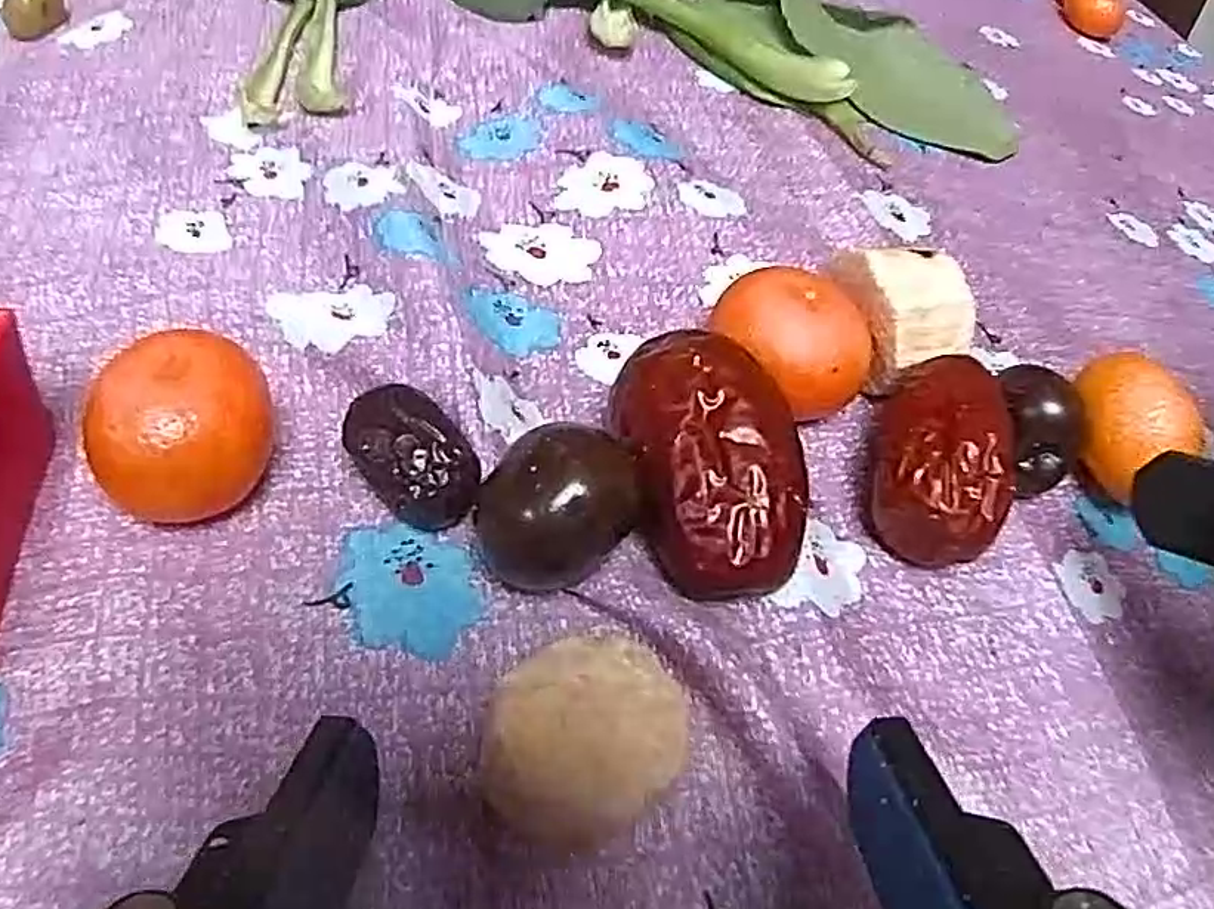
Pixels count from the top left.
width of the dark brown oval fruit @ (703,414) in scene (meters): 0.028
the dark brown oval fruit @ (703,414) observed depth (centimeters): 15.2
